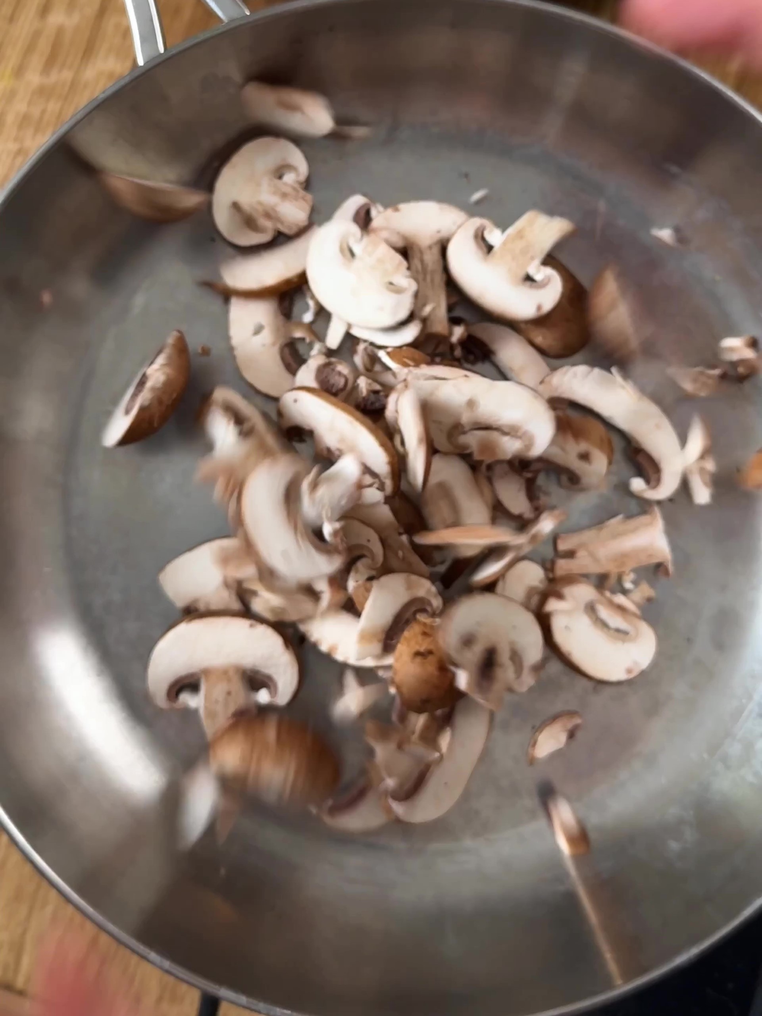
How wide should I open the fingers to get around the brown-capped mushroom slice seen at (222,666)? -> Something like 4.7 centimetres.
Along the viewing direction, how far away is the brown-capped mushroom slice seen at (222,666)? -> Roughly 33.4 centimetres.
